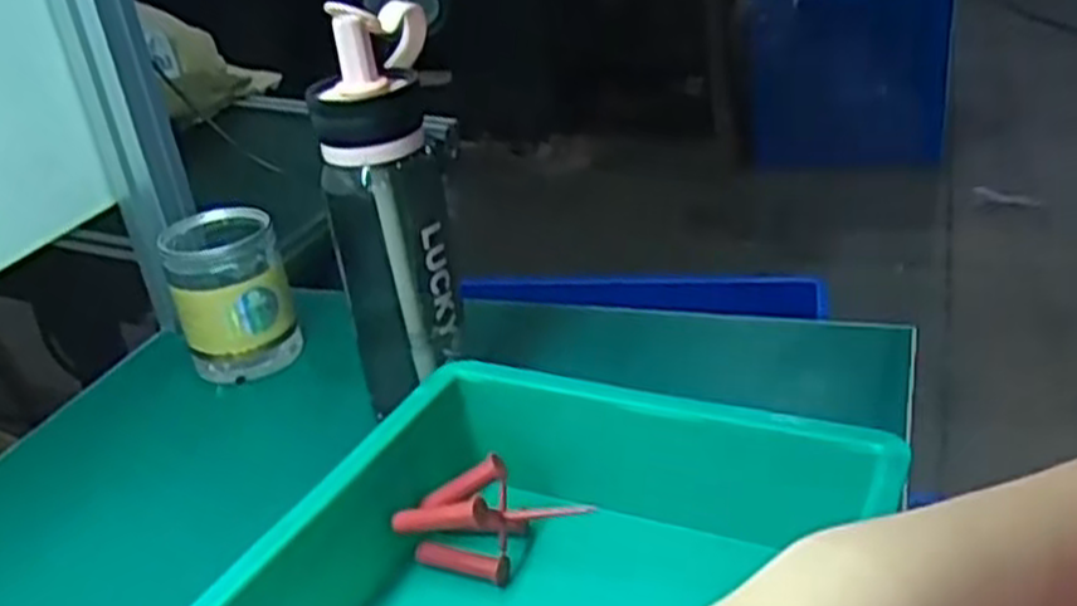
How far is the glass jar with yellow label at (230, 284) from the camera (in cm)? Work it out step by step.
Edge pixels: (206, 210), (255, 379)
Physical span ≈ 13.6 cm
Span in pixels = √((255 − 206)² + (379 − 210)²) = 176 px
Focal length ≈ 1000 px
Distance = focal length × physical span / span in pixels = 1000 × 13.6 / 176 = 77.3 cm
